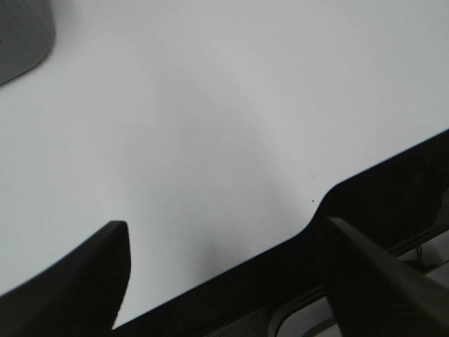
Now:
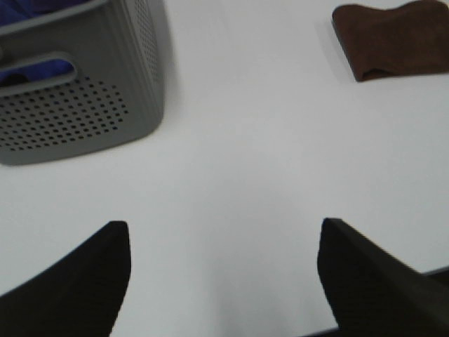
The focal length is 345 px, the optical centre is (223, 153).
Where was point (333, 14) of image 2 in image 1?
out of view
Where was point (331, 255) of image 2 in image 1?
on the gripper
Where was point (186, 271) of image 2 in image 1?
[127, 220]
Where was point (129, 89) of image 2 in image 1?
out of view
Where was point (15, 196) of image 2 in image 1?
out of view
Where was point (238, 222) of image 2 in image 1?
[176, 155]
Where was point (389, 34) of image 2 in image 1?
out of view
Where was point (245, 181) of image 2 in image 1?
[175, 104]
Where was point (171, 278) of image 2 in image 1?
hidden
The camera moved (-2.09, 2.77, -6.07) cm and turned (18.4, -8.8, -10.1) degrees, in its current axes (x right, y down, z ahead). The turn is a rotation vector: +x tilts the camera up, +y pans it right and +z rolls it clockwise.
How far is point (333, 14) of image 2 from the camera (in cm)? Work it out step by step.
In image 1: out of view, so can't triangulate
Depth by eye ≈ 56.8 cm
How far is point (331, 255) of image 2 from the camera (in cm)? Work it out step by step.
In image 1: it moves with the camera, so can't triangulate
Depth by eye ≈ 10.9 cm
